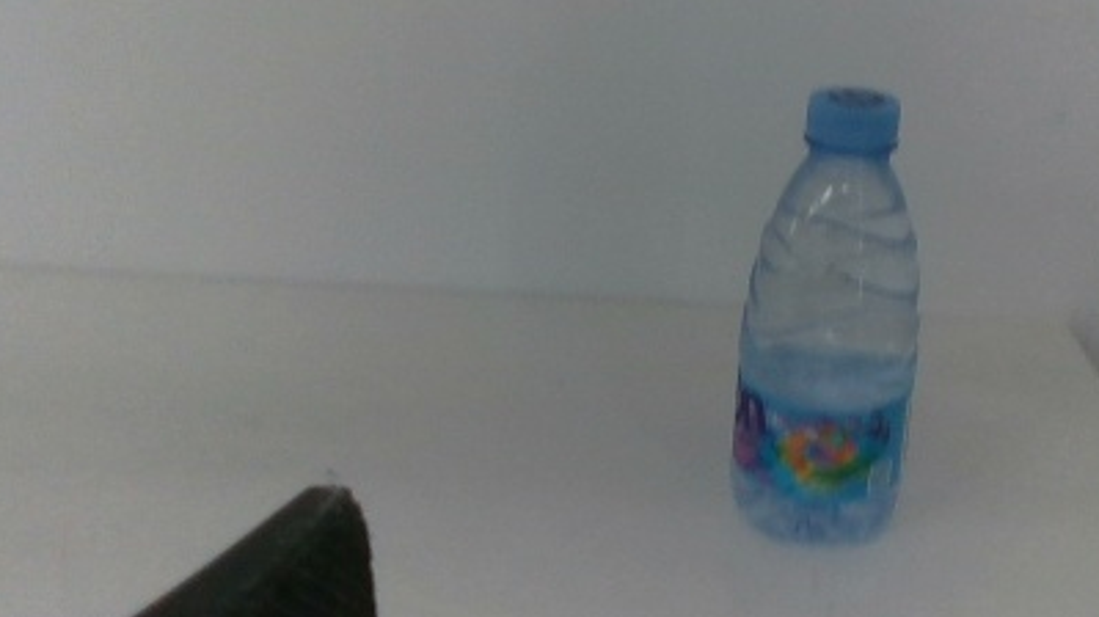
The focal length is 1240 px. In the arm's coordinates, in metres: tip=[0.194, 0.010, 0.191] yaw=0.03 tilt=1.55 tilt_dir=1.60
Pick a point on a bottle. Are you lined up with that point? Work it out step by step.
Bottle: pixel (833, 320)
Going straight down, the gripper lands: below the image
Error right in the image ≈ 0.053 m
Error up in the image ≈ 0.299 m
Image right, in the arm's axes = (cos(yaw), sin(yaw)) = (cos(0.03), sin(0.03)) = (1.000, 0.030)
Image up, in the arm's axes = (-sin(yaw), cos(yaw)) = (-0.030, 1.000)
Move = error right * image right + error up * image up = 0.053 * (1.000, 0.030) + 0.299 * (-0.030, 1.000) = (0.044, 0.301) m
Target = tip + move = (0.194, 0.010) + (0.044, 0.301) = (0.238, 0.311) m
Distance to move = sqrt(0.044^2 + 0.301^2) = 0.304 m
Lined up (within 0.02 m)? 0.304 >= 0.02, so no
